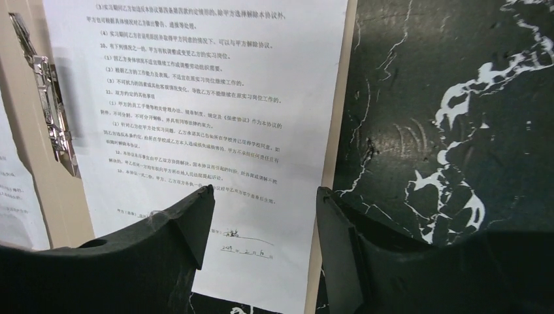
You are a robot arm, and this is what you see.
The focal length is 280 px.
Relative to my fingertips, how far to the side is the paper at <198, 78>?
Answer:
Taken left-right from the claw, the paper at <198, 78> is located 0.045 m to the left.
Does the TCP fall short of the silver metal clip at <39, 63> after 0.05 m along its heading?
Answer:
Yep.
What left-right shift would put the TCP in line with the silver metal clip at <39, 63>?
Answer:
The left/right gap between the gripper fingers and the silver metal clip at <39, 63> measures 0.154 m to the left.
